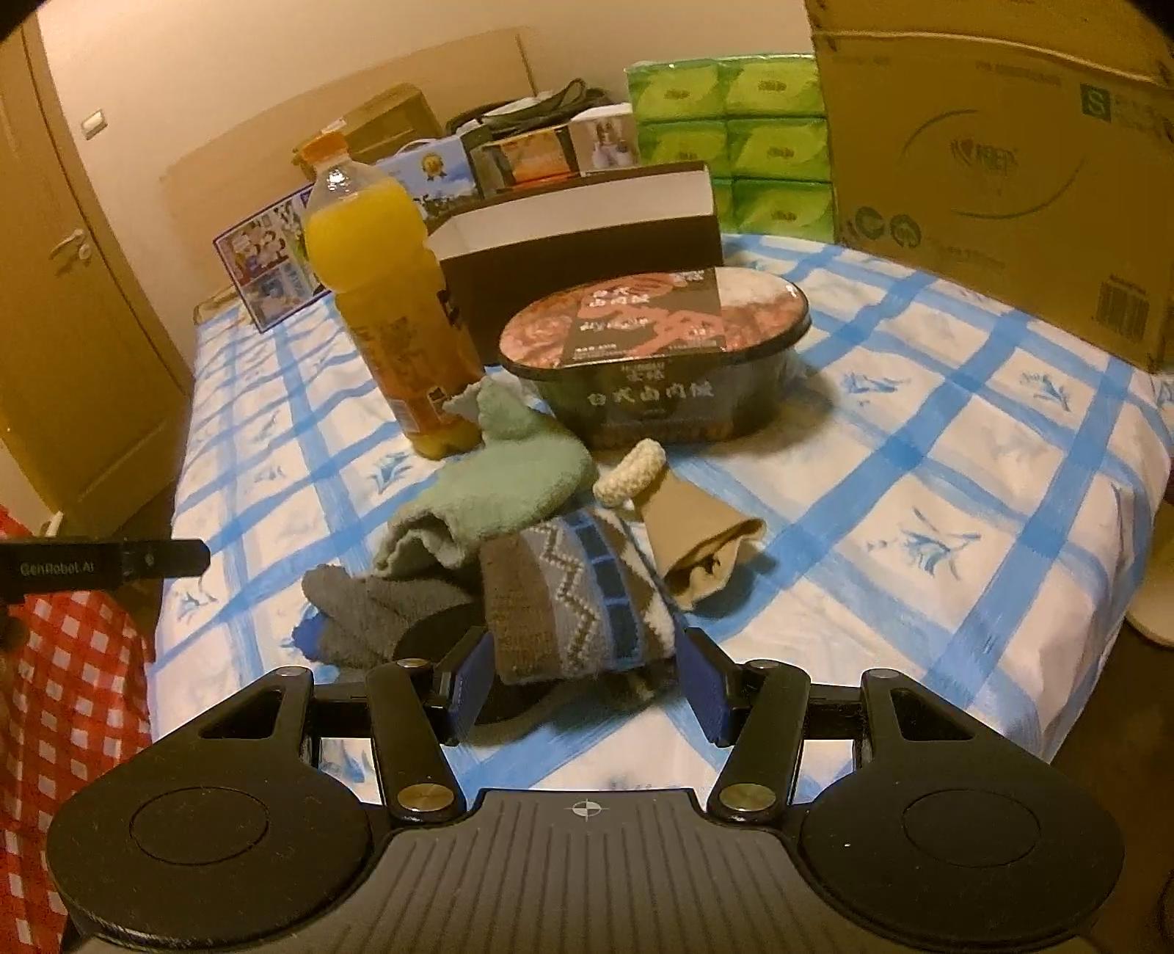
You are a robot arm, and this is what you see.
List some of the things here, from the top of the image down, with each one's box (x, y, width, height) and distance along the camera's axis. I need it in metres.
- green tissue pack: [719, 54, 106, 63]; 0.471 m
- green tissue pack: [627, 59, 97, 64]; 0.533 m
- large cardboard box: [292, 83, 152, 99]; 1.255 m
- green tissue pack: [727, 117, 104, 65]; 0.515 m
- green tissue pack: [638, 120, 91, 58]; 0.572 m
- orange juice bottle: [302, 131, 182, 328]; 0.317 m
- brown open box: [429, 162, 294, 202]; 0.432 m
- green tissue pack: [733, 179, 101, 64]; 0.562 m
- green tissue pack: [712, 179, 25, 53]; 0.607 m
- oval food container: [500, 267, 310, 181]; 0.305 m
- green fuzzy sock: [373, 378, 223, 200]; 0.346 m
- patterned knit sock: [480, 509, 198, 175]; 0.237 m
- gray sock: [302, 565, 173, 104]; 0.294 m

